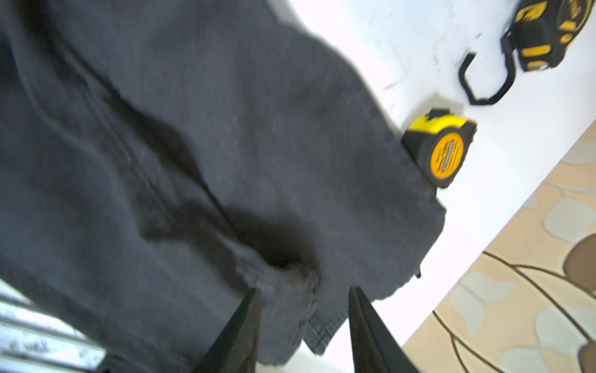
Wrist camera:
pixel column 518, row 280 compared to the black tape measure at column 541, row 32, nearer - the black tape measure at column 541, row 32
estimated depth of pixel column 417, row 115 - 22.0 cm
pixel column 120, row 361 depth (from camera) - 19.5 cm
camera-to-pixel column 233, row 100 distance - 15.0 cm
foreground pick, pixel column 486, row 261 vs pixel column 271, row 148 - pixel column 271, row 148
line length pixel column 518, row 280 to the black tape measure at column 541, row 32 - 30.1 cm
